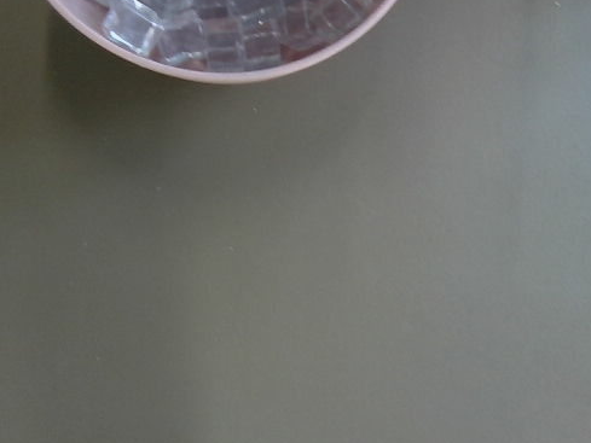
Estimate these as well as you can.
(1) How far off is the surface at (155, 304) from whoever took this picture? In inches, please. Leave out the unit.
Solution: 13.4
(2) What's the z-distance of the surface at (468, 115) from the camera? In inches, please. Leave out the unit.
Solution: 13.9
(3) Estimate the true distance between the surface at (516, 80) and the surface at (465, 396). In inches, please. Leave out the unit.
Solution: 8.1
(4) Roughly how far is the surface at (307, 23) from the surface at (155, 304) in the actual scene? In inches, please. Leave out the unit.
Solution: 7.3
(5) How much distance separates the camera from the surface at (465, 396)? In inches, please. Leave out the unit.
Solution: 14.1
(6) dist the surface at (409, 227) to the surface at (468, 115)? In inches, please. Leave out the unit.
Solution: 3.2
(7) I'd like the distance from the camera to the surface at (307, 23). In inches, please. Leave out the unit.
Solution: 11.4
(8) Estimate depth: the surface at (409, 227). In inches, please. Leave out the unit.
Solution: 13.9
